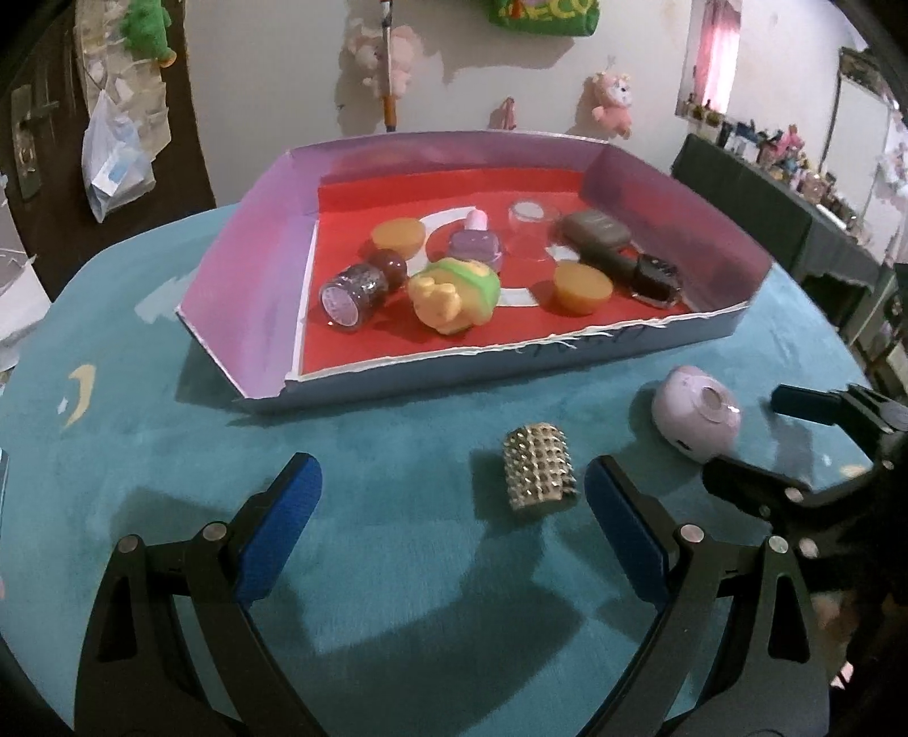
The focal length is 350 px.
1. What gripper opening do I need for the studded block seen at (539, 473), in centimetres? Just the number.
2.5
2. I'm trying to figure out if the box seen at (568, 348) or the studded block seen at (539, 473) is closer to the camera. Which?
studded block
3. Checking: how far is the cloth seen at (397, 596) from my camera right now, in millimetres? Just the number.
104
